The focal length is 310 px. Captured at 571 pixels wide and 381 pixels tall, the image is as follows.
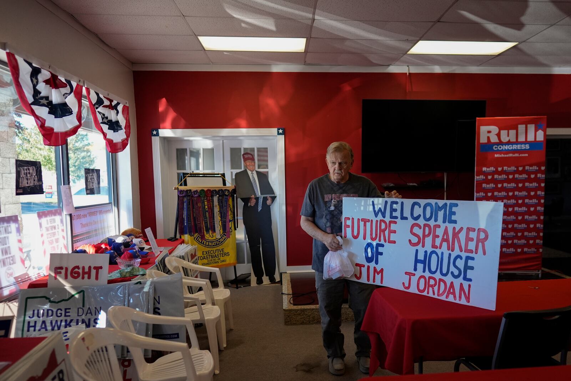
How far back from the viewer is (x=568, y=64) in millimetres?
4023

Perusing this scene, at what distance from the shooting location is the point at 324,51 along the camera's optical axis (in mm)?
3500

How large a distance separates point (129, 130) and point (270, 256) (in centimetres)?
226

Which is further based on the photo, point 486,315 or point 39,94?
point 39,94

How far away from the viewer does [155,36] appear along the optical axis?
121 inches

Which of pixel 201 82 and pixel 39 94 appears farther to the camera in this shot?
pixel 201 82

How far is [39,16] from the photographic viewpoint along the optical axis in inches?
90.4

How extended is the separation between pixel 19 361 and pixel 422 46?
13.2 feet

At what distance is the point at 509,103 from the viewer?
13.5ft

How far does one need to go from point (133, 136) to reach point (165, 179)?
0.64 m

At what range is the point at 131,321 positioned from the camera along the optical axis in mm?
1790

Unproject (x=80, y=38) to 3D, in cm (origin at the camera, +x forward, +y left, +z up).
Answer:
(280, 183, 135)

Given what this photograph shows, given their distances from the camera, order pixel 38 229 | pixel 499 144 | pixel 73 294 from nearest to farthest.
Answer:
pixel 73 294 < pixel 38 229 < pixel 499 144

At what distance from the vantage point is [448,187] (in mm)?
4125

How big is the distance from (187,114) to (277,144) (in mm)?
1182

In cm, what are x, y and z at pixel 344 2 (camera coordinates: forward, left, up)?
(250, -47, 149)

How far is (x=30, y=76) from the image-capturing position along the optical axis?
2053mm

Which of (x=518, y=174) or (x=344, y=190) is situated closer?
(x=344, y=190)

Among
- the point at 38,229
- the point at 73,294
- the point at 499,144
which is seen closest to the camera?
the point at 73,294

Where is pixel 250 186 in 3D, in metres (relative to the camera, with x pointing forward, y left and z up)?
(4.16, 0.46, 0.05)

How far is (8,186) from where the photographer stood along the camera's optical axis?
2072 mm

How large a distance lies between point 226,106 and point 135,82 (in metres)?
1.16

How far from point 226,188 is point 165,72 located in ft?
5.38
